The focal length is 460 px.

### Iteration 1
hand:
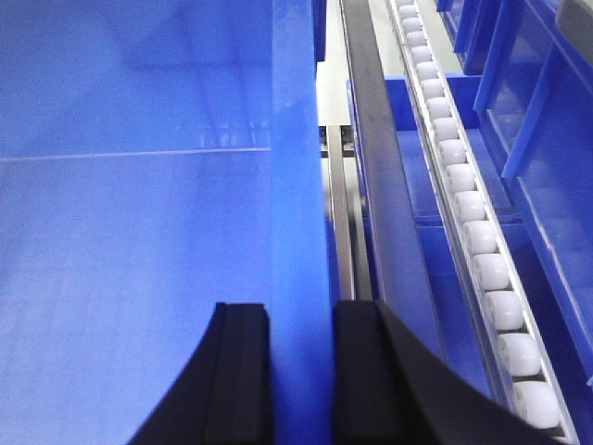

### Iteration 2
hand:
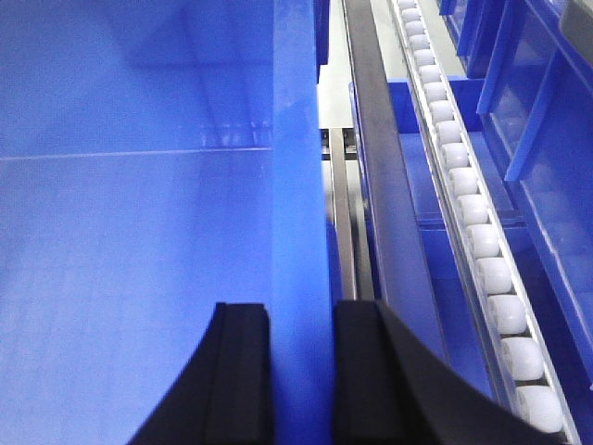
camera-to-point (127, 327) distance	27.9 cm
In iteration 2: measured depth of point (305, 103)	17.8 cm
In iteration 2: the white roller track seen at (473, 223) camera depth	41.1 cm
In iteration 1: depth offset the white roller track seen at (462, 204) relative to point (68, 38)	17.7 cm
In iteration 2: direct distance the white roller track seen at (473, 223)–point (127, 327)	30.1 cm
